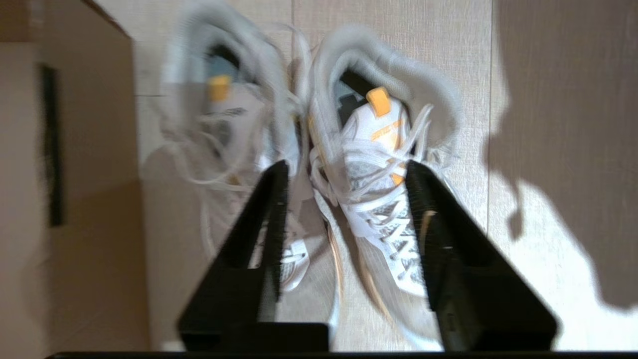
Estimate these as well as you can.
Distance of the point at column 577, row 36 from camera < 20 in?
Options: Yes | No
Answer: Yes
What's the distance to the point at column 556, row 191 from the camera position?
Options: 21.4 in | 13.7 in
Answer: 13.7 in
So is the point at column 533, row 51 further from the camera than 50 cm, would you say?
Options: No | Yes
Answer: No
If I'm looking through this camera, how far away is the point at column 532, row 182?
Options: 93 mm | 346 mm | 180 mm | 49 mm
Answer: 346 mm
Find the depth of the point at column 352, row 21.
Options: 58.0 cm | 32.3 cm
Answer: 32.3 cm
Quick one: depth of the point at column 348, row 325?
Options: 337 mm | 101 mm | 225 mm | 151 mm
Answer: 337 mm
